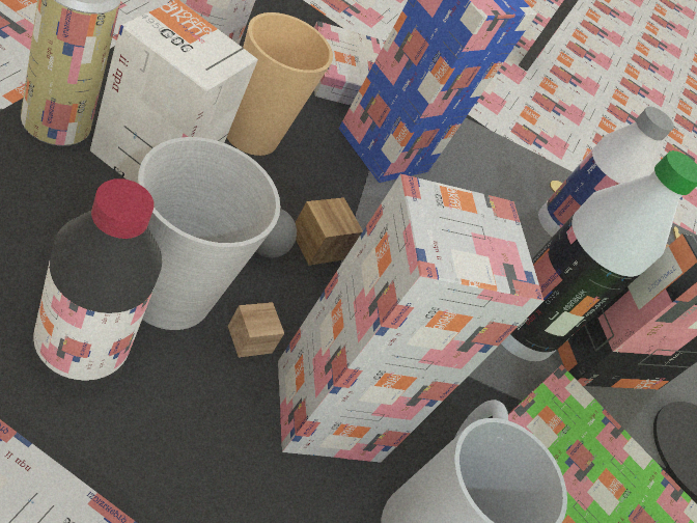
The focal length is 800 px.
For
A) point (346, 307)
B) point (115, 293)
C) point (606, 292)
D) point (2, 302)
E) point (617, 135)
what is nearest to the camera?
point (115, 293)

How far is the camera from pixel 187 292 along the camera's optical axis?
1.675 ft

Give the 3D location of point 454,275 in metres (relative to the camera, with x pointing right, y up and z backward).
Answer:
(0.053, -0.007, -0.400)

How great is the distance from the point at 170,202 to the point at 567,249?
0.296m

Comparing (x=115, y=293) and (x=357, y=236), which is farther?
(x=357, y=236)

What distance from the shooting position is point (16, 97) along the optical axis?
145.1cm

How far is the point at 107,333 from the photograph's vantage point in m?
0.453

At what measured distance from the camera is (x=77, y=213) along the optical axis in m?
0.582

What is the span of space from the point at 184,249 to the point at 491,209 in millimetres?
181

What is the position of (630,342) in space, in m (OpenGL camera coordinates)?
(0.222, -0.064, -0.635)

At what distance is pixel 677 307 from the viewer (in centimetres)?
60.1

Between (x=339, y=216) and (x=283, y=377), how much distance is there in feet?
0.487

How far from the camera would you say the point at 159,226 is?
0.467 m

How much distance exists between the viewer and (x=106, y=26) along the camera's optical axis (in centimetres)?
54.2

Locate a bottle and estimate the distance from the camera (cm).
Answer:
(96, 290), 42.2 cm

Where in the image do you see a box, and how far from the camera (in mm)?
(405, 320), 420 mm

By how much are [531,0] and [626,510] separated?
7.554 ft

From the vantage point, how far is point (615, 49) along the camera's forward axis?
2639 millimetres

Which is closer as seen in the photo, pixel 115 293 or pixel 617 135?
pixel 115 293
